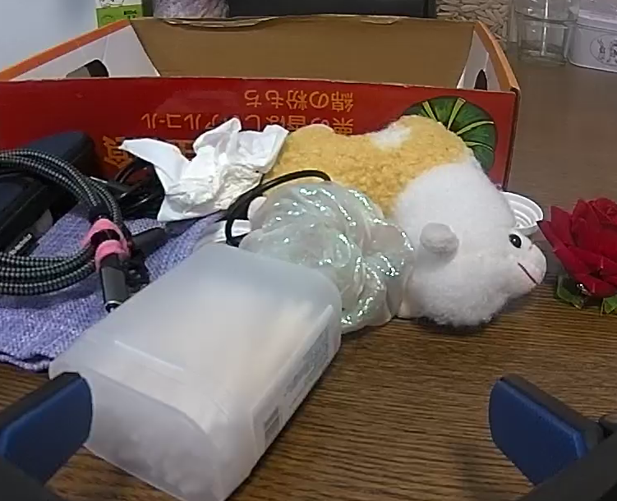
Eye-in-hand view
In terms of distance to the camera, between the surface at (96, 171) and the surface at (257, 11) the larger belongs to the surface at (257, 11).
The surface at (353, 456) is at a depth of 7.5 in.
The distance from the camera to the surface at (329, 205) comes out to 8.8 in.
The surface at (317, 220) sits 8.7 in from the camera.
